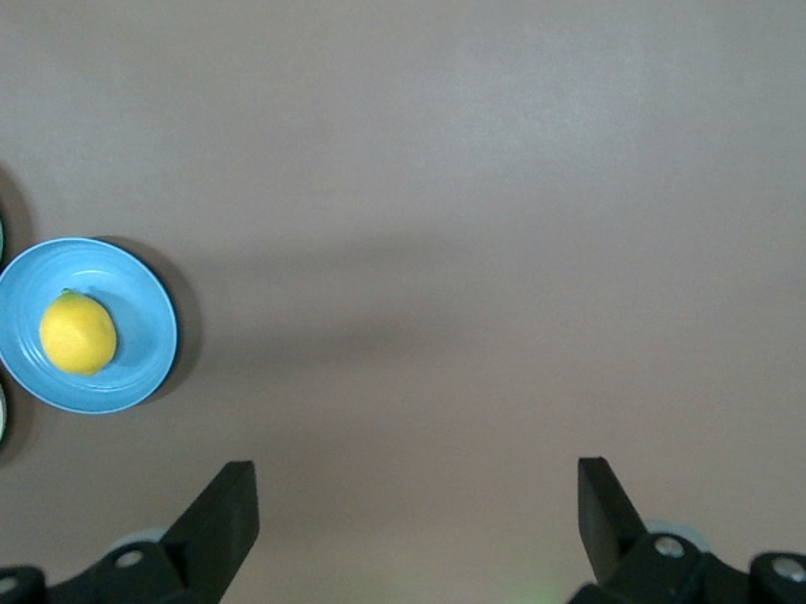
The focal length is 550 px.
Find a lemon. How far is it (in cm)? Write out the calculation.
Position in the image: (79, 333)
Endpoints: (49, 306), (106, 363)
Apparent size = √((106 − 49)² + (363 − 306)²) = 81 px
Real size ≈ 8.0 cm
Depth = focal length × real size ÷ apparent size = 550 × 8.0 ÷ 81 = 54.3 cm
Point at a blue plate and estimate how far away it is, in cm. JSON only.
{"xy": [139, 312], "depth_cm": 59.7}
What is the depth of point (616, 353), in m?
0.623
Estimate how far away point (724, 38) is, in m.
0.564
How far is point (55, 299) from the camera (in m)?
0.565
